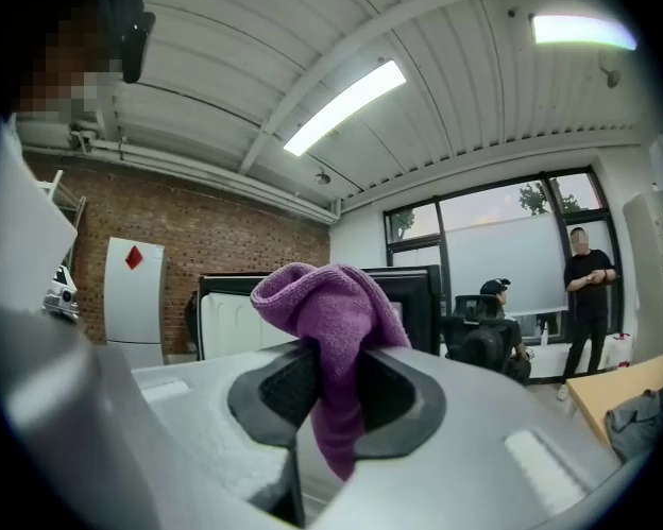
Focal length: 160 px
If I'm looking through this camera, how far away is the surface at column 475, row 190 (metres)? 1.52
How far off is the surface at column 466, row 296 from the surface at column 292, row 371 (metres)? 1.11
Give me the range from the camera to the surface at column 471, row 245. [metres] 1.59
Camera distance of the surface at column 307, row 192 (metres)? 2.46
How far from the surface at column 465, row 194 is the surface at column 475, row 190 (metres)? 0.14
How far back from the lens is the surface at column 466, row 296 (metres)? 0.78
Give me the depth of the surface at column 237, row 168. [metres] 1.76
Depth estimate for the surface at column 292, row 371, please. [metres] 0.07
